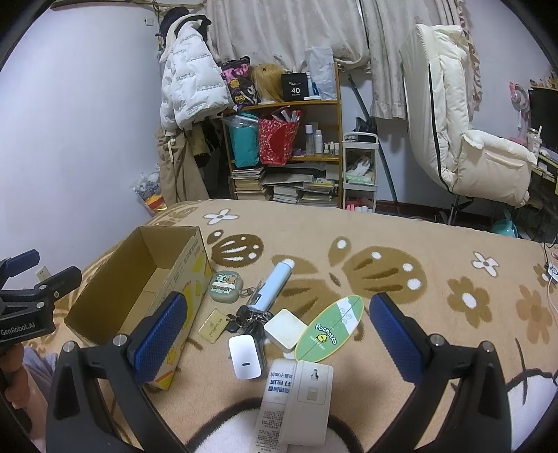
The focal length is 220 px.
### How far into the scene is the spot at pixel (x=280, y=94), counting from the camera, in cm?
Estimated at 106.6 cm.

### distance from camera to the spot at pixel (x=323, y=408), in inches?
Looks like 6.9 in.

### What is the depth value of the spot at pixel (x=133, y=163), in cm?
Close to 116.6 cm.

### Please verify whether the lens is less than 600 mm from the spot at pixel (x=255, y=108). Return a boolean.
false

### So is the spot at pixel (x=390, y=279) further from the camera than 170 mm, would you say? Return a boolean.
true

